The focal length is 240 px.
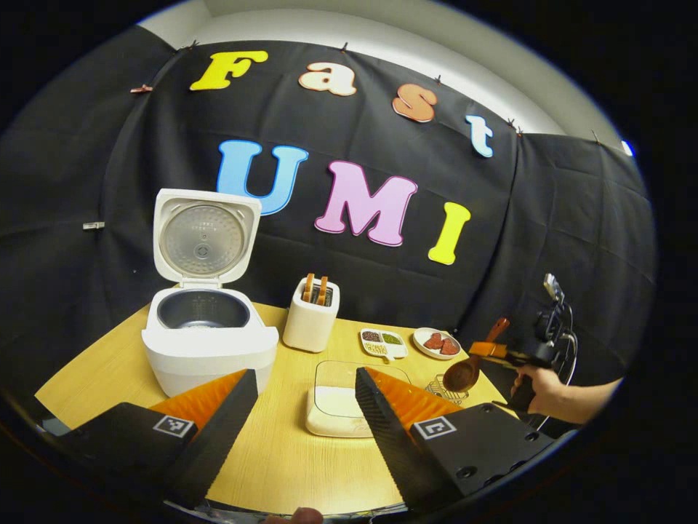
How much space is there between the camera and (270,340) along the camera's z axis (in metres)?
0.34

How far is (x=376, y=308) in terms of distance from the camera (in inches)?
37.73

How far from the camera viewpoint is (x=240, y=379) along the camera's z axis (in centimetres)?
11.7

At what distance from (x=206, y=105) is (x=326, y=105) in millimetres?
467

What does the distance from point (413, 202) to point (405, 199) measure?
34 millimetres

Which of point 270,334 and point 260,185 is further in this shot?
point 260,185

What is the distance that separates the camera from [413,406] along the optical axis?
3.69 inches

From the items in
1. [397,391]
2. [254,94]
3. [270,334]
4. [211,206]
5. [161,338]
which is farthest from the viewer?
[254,94]

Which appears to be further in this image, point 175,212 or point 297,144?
point 297,144

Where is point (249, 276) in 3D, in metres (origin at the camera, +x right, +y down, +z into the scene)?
(-0.373, 0.061, 0.812)

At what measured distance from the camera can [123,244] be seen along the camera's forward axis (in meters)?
0.61

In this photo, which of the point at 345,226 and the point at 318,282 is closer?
the point at 318,282

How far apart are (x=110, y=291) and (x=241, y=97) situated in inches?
43.13

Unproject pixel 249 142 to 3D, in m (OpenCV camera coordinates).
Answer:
(-0.332, -0.495, 0.677)

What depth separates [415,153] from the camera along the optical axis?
817 mm

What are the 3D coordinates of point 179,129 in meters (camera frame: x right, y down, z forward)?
(-0.609, -0.592, 0.571)

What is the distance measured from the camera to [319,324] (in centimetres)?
56.2

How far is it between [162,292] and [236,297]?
0.601 feet

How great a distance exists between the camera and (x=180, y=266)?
43.2 cm

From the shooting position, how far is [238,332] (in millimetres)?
320

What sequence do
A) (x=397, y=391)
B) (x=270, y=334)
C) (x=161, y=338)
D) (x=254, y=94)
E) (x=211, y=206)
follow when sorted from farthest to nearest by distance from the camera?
(x=254, y=94) → (x=211, y=206) → (x=270, y=334) → (x=161, y=338) → (x=397, y=391)

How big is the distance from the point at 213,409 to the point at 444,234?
3.270 ft

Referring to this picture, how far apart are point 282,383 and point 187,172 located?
0.84 metres
